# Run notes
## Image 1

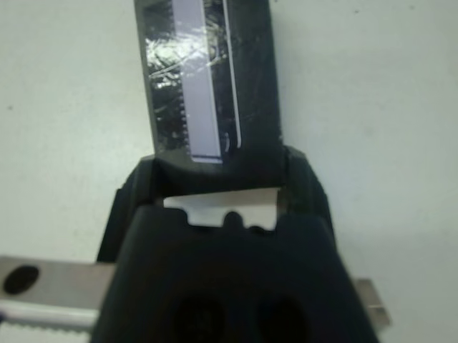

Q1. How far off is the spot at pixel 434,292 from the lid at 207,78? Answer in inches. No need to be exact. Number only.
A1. 6

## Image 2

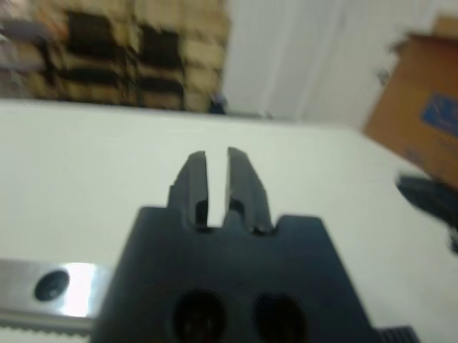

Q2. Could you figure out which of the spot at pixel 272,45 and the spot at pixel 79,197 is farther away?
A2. spot at pixel 272,45

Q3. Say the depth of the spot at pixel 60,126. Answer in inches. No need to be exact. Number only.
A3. 16

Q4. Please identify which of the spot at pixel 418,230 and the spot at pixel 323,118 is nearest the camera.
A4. spot at pixel 418,230

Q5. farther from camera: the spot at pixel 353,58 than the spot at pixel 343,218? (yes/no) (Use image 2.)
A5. yes

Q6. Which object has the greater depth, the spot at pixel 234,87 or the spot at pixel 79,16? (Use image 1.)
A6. spot at pixel 79,16

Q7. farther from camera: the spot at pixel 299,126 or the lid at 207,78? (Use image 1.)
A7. spot at pixel 299,126

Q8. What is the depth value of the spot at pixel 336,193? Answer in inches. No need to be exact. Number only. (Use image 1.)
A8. 4

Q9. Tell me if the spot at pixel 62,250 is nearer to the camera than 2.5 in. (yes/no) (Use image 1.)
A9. no

